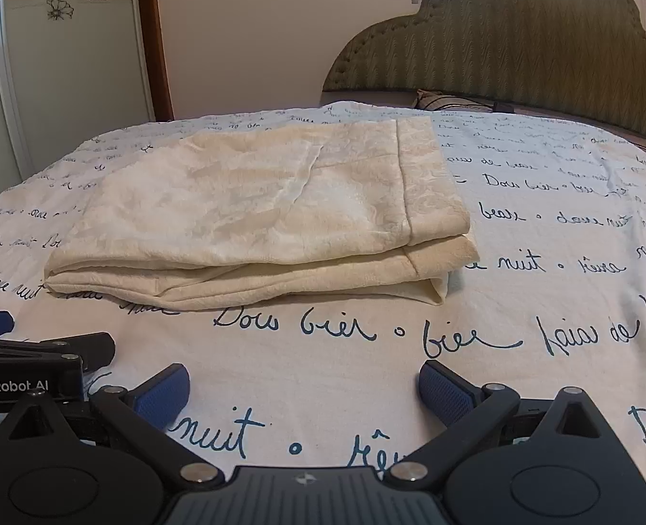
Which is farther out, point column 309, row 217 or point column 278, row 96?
point column 278, row 96

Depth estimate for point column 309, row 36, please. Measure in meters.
1.29 meters

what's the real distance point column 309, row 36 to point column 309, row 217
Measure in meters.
1.44 meters

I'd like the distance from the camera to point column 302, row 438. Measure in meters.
0.12 meters

